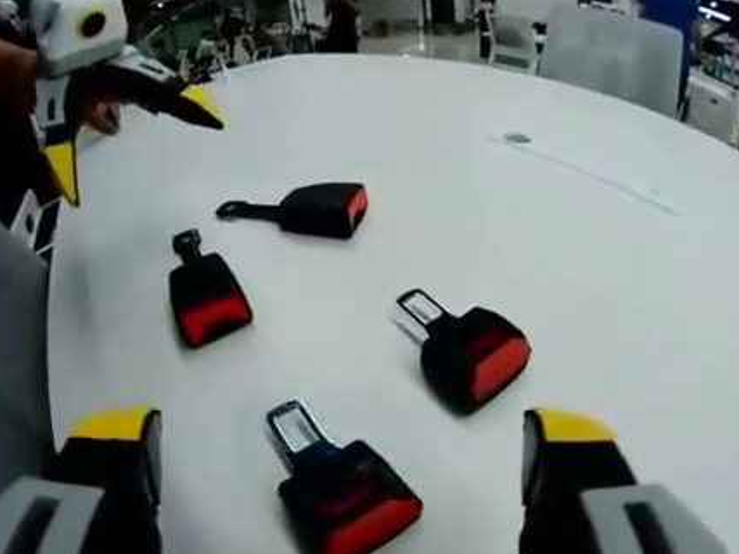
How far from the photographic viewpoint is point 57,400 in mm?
180

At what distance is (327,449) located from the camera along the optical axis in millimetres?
155

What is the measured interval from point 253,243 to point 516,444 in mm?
260

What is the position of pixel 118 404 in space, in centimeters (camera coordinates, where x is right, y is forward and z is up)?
(-15.8, 18.5, -8.6)

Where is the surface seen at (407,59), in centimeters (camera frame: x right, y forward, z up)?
(15.1, 109.8, 74.2)

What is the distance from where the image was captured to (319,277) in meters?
0.271

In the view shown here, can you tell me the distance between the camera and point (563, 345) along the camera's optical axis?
0.681 ft

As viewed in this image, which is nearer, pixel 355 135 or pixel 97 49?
pixel 97 49

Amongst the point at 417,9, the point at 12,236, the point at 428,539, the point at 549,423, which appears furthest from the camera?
the point at 417,9

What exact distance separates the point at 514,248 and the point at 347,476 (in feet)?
0.729

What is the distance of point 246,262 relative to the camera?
11.43 inches

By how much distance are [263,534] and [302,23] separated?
6.254 metres

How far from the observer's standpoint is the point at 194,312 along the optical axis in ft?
0.682

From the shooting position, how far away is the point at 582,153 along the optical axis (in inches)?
17.11

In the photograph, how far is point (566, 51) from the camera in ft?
2.713

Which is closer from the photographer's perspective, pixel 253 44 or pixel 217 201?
pixel 217 201

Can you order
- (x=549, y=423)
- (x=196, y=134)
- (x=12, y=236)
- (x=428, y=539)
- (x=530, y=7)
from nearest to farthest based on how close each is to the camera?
(x=549, y=423)
(x=428, y=539)
(x=12, y=236)
(x=196, y=134)
(x=530, y=7)

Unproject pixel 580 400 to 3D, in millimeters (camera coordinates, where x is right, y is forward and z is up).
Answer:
(123, 177, -72)

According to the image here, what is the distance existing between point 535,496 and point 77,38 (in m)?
0.357

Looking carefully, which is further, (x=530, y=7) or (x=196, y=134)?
(x=530, y=7)

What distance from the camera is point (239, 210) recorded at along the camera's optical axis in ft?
1.136

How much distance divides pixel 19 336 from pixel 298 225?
0.287 m

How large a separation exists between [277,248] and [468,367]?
0.194 m
